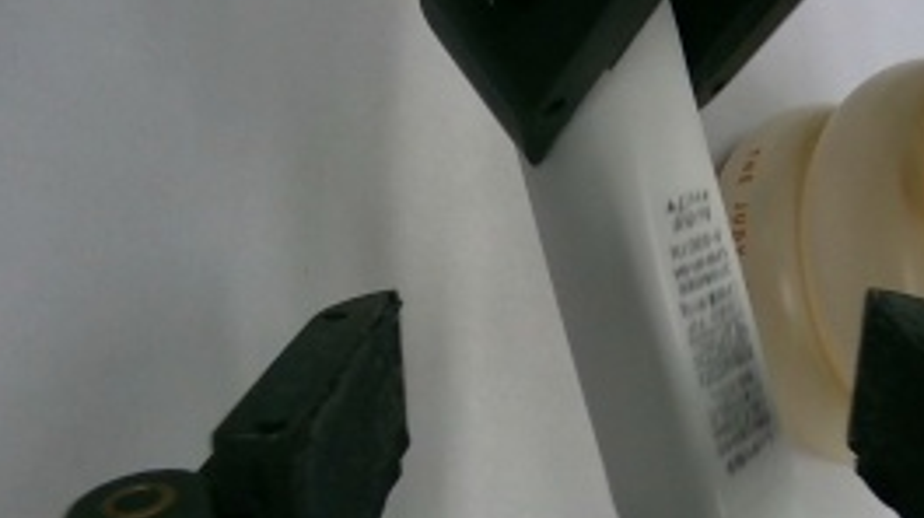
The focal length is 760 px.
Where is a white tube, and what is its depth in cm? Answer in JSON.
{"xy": [624, 197], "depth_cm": 8.9}
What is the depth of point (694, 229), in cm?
9.3
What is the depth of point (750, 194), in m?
0.189
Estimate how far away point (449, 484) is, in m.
0.154
